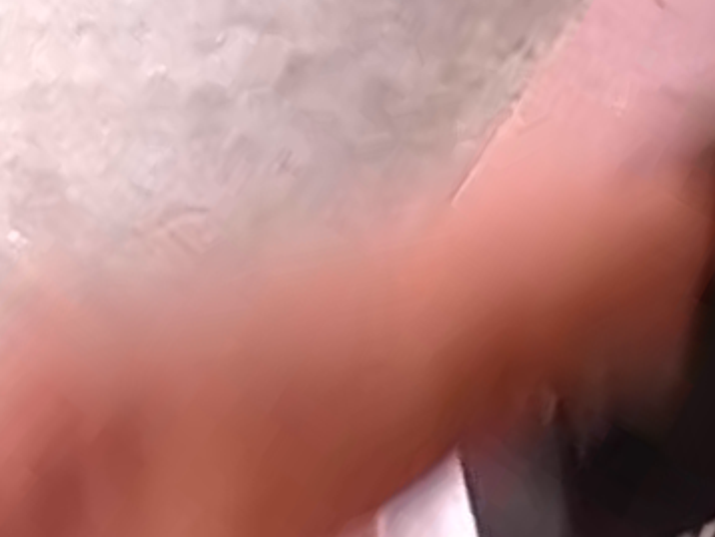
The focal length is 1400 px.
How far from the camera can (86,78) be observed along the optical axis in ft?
4.345

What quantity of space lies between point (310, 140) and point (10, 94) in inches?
11.09

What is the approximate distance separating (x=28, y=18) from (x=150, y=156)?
0.775 ft

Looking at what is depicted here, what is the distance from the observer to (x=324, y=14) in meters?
1.392

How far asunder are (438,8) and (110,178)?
0.377 metres

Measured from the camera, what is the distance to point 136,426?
0.639ft

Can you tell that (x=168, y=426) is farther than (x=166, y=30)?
No

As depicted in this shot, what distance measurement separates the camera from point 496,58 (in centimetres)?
135.6

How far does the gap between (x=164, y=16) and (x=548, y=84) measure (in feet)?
1.256

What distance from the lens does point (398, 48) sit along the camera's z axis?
4.471ft

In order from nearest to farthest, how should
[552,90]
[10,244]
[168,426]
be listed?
[168,426] < [10,244] < [552,90]

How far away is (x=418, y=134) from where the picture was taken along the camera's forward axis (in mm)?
1277

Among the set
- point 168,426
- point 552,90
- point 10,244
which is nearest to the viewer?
point 168,426

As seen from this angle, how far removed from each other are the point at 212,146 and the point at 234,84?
9.3cm

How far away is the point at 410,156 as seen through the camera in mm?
1258

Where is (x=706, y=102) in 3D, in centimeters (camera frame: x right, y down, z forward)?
(33.6, -16.0, 132.1)

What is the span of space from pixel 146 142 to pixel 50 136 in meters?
0.085

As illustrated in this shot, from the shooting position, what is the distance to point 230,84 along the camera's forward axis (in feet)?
4.334

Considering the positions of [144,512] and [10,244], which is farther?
[10,244]

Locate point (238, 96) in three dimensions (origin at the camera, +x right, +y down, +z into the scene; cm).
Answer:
(-11.0, -16.0, 130.5)

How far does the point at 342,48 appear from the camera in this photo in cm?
133.8

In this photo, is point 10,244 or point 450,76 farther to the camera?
point 450,76

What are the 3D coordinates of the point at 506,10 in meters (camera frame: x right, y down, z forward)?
(0.148, -0.258, 1.380)
